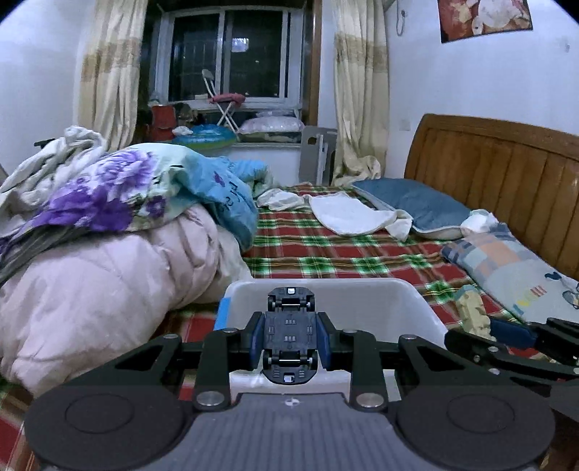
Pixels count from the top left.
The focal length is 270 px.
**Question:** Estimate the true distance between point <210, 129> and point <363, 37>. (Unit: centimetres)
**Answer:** I get 140.7 centimetres.

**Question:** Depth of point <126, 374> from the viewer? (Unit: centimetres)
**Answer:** Around 6.3 centimetres.

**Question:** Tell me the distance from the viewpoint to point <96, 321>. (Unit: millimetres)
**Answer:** Roughly 293 millimetres from the viewpoint.

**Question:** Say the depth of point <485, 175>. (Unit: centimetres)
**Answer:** 92.9 centimetres, roughly.

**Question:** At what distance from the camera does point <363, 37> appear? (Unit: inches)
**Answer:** It's roughly 59.1 inches from the lens.

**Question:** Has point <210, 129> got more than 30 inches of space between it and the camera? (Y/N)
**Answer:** Y.

